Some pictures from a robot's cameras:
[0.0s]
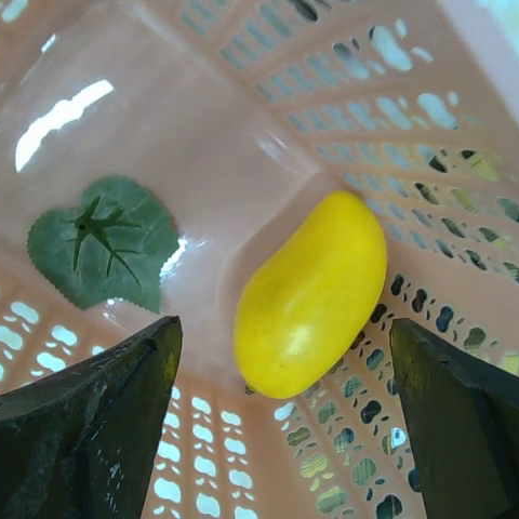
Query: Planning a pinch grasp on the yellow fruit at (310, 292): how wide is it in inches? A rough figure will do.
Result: It measures about 3 inches.
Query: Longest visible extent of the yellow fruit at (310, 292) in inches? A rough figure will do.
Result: 4 inches or so.
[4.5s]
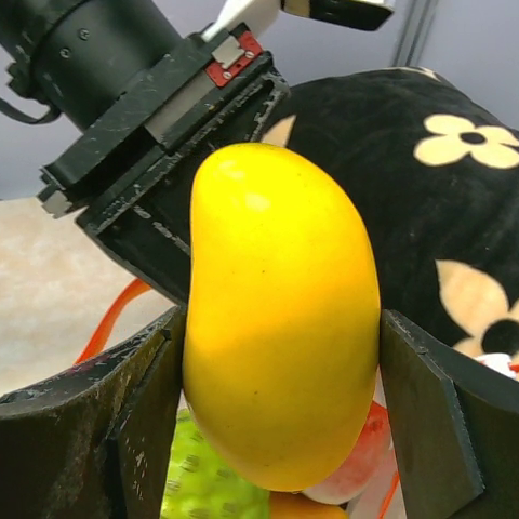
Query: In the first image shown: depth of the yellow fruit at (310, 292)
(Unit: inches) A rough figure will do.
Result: Estimated at 9 inches.
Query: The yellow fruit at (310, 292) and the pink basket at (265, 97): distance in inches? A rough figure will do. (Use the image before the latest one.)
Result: Best guess: 4 inches.
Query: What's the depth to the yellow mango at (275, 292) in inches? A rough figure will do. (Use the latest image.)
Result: The camera is 4 inches from the yellow mango at (275, 292).
